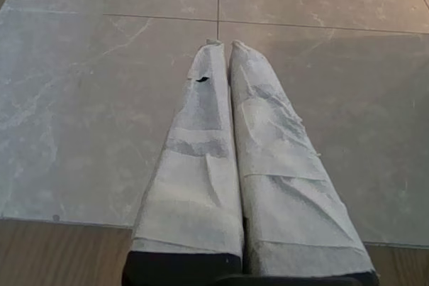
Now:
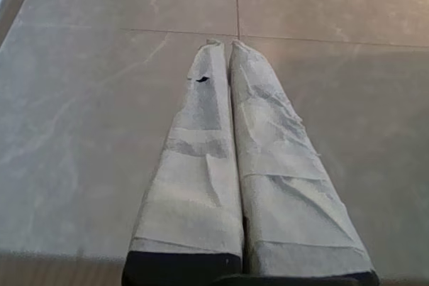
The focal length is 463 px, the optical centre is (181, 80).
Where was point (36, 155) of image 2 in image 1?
[18, 130]
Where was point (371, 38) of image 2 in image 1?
[347, 23]
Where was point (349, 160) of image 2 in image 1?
[317, 135]
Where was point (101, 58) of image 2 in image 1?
[84, 41]
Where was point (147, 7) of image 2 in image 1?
out of view
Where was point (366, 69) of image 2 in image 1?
[340, 51]
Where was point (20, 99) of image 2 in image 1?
[5, 78]
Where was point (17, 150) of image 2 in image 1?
[0, 125]
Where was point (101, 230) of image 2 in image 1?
[77, 197]
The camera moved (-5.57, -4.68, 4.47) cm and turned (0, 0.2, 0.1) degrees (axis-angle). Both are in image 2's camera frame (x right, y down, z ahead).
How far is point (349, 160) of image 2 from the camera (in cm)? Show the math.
In image 1: (317, 135)
Lens distortion: small
With the camera's turn undone = (317, 135) rotated by (0, -0.2, -0.1) degrees = (315, 135)
Parallax in x = 315 - 349 = -34 px
Pixels from centre = 315 - 181 = 134 px
Depth = (focal length × move right - pixels from centre × move ahead) / parallax = (463 × (-5.57) - 134 × 4.47) / (-34) = (-2578.91 - 598.98) / (-34) = -3177.89 / (-34) = 93.5 cm
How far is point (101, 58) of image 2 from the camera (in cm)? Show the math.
In image 1: (84, 41)
Lens distortion: small
With the camera's turn undone = (84, 41) rotated by (0, -0.2, -0.1) degrees = (82, 41)
Parallax in x = 82 - 101 = -19 px
Pixels from centre = 82 - 181 = -99 px
Depth = (focal length × move right - pixels from centre × move ahead) / parallax = (463 × (-5.57) - (-99) × 4.47) / (-19) = (-2578.91 - (-442.53)) / (-19) = -2136.38 / (-19) = 112.4 cm
